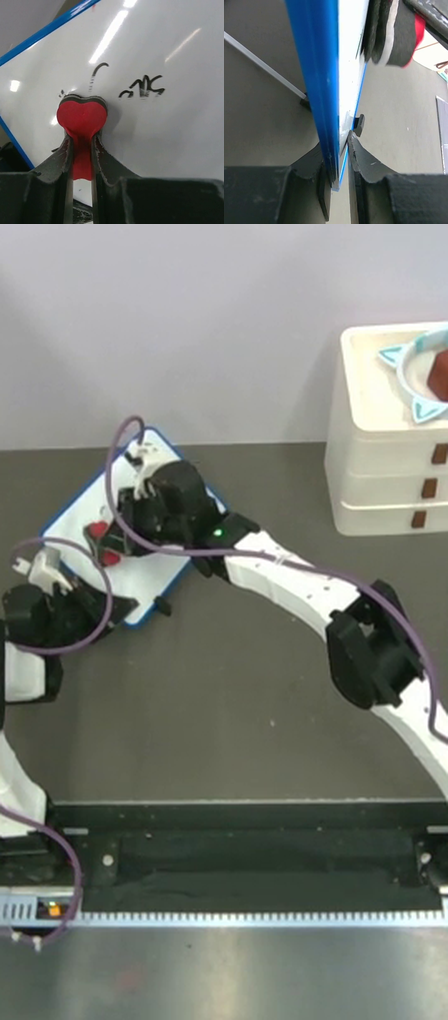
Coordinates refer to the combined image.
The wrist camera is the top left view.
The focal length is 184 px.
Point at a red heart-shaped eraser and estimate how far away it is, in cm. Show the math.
Position in the image: (80, 117)
Endpoints: (76, 180), (83, 97)
Size in the image = √((83 − 76)² + (180 − 97)²) = 83 px
True size ≈ 6.3 cm
Depth = focal length × true size / size in the image = 184 × 6.3 / 83 = 14.0 cm
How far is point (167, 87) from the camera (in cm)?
12.6
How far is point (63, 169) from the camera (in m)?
0.085
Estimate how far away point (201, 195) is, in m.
0.031
